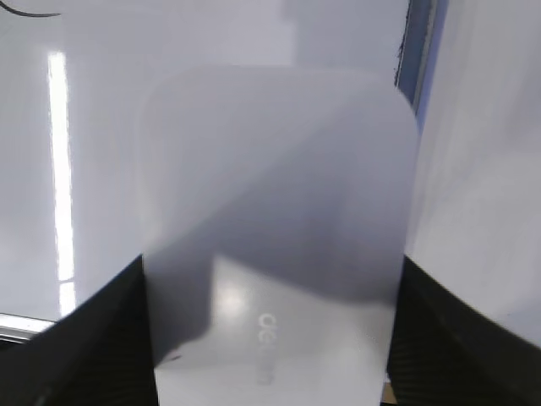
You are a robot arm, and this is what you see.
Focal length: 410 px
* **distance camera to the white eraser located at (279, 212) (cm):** 9.5
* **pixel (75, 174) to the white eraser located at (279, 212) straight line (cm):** 21.4
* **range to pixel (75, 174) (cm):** 26.6
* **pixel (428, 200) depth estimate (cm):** 25.1
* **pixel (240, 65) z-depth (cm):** 23.7
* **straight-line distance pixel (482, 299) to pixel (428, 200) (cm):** 7.7
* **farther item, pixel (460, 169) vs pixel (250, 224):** pixel (460, 169)
